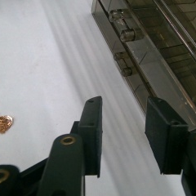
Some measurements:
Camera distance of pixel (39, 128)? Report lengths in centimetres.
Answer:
19.3 centimetres.
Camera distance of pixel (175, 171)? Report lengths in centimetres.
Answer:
7.5 centimetres.
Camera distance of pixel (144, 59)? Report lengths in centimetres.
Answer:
18.8 centimetres.
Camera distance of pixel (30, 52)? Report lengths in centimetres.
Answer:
23.4 centimetres.
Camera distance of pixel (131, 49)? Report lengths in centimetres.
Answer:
20.5 centimetres.
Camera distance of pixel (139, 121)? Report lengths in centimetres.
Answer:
21.7 centimetres.
